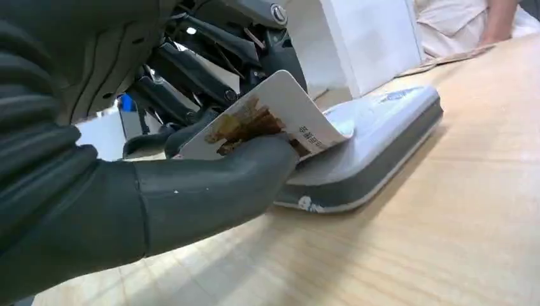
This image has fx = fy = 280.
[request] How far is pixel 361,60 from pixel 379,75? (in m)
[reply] 0.042 m.
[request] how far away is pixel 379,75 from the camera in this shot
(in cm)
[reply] 41.6 cm.
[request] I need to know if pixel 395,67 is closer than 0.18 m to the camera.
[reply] No.
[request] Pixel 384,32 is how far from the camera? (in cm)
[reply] 42.4 cm.
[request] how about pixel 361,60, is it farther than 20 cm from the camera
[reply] Yes.
